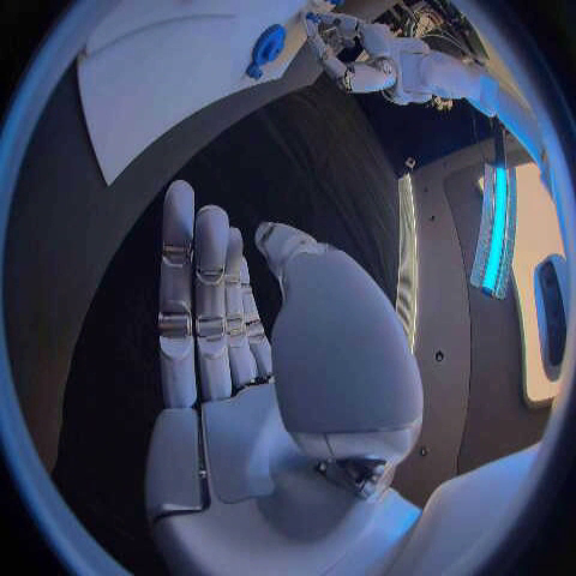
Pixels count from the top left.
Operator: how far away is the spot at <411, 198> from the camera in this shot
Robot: Roughly 2.00 m.
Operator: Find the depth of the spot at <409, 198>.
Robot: Roughly 2.02 m.
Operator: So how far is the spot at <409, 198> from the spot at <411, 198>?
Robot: Roughly 0.02 m.
